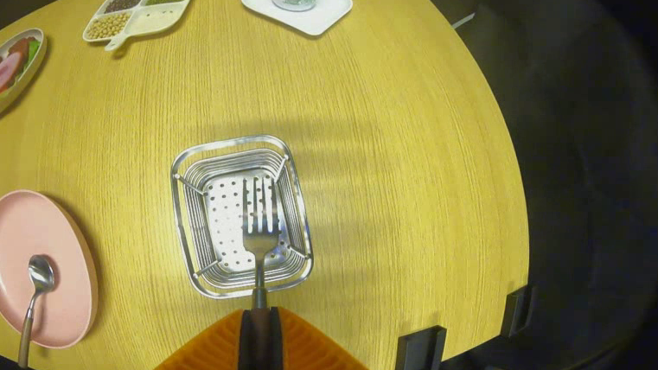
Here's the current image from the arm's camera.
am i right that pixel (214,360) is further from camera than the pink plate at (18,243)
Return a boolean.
false
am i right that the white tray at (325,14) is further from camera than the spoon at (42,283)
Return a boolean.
true
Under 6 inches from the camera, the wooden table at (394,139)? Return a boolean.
false
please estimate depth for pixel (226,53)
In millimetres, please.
280 millimetres
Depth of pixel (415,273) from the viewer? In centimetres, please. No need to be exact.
27 centimetres
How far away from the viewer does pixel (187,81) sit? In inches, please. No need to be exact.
10 inches
